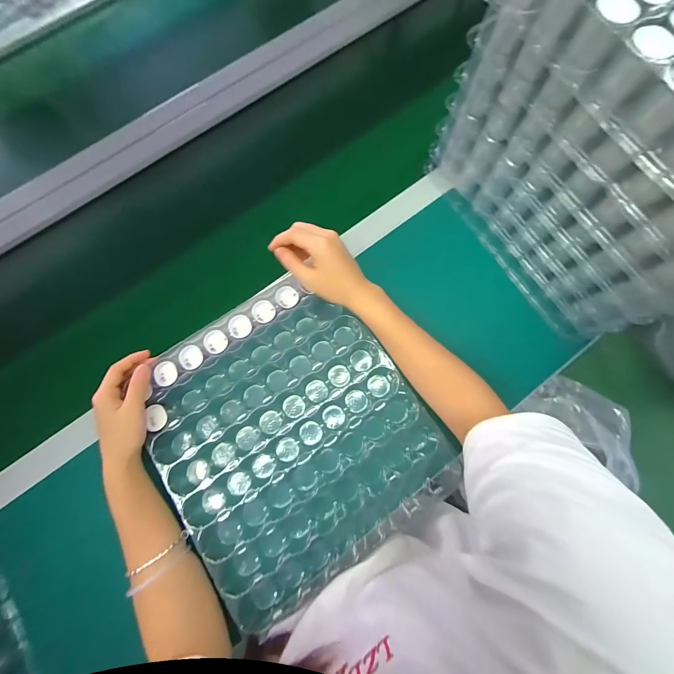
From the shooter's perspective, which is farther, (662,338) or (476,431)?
(662,338)

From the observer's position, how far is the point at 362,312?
14.95 inches

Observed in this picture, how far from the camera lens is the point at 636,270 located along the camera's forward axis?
0.316 metres

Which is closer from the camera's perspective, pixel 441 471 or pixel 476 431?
pixel 476 431

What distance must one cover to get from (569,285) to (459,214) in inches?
7.36

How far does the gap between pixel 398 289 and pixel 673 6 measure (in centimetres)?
39.9

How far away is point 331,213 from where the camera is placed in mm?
542

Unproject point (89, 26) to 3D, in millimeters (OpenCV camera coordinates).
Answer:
(-547, -688, 715)

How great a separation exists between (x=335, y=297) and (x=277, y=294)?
0.091 meters

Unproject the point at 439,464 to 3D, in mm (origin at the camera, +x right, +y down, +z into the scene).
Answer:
(128, 160, 404)

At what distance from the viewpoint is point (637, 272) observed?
316 mm

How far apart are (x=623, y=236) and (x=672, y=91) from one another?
0.400 ft

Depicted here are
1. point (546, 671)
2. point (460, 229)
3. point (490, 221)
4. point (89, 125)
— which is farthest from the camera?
point (89, 125)

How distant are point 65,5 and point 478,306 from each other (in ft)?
3.278

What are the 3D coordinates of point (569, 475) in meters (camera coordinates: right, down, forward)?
(0.161, 0.096, 0.224)

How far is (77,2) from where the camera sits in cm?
66.4

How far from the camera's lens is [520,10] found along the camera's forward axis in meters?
0.286

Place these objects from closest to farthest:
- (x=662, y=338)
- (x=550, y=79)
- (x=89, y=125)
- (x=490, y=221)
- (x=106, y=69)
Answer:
1. (x=550, y=79)
2. (x=490, y=221)
3. (x=106, y=69)
4. (x=89, y=125)
5. (x=662, y=338)

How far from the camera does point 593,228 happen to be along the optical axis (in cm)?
32.5

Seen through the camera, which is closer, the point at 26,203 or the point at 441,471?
the point at 441,471

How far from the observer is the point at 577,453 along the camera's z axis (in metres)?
0.265

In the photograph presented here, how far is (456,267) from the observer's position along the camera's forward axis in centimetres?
52.6

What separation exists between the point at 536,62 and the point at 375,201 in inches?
10.23
